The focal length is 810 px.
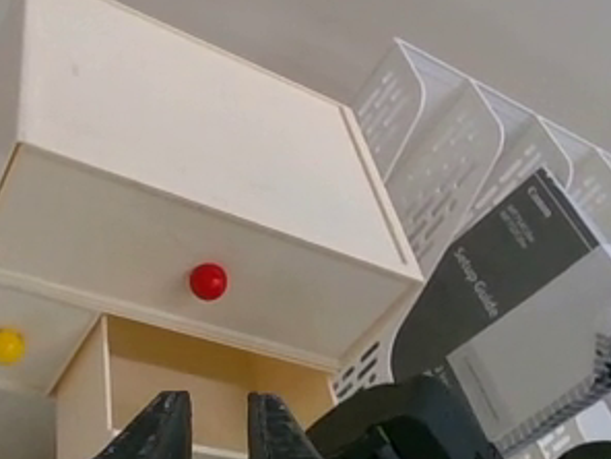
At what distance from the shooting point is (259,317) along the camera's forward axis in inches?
17.16

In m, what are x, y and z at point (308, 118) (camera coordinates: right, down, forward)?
(0.001, -0.067, 0.515)

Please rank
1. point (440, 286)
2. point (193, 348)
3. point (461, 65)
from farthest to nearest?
point (461, 65) → point (440, 286) → point (193, 348)

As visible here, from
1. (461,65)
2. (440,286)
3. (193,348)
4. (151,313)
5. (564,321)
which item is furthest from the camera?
(461,65)

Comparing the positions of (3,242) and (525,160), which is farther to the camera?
(525,160)

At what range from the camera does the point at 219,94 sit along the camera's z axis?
18.47 inches

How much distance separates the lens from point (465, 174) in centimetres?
65.9

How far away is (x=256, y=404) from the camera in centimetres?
13.2

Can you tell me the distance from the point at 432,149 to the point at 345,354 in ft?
0.894

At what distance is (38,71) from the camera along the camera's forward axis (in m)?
0.380

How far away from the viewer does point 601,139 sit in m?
0.899

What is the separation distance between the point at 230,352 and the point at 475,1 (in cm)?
41.2

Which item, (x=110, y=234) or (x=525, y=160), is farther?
(x=525, y=160)

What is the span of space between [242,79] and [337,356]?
17.6 cm

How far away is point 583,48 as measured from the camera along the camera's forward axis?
2.680 ft

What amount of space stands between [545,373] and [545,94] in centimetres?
34.3

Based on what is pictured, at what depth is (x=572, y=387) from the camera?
0.585 metres

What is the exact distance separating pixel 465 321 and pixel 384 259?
255 mm

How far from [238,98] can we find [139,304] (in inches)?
5.58

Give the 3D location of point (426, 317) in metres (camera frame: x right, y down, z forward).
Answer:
(0.101, 0.075, 0.689)

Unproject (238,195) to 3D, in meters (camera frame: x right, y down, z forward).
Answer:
(-0.033, -0.016, 0.401)

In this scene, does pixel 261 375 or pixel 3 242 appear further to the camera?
pixel 261 375

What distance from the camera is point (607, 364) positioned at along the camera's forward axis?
0.573 meters
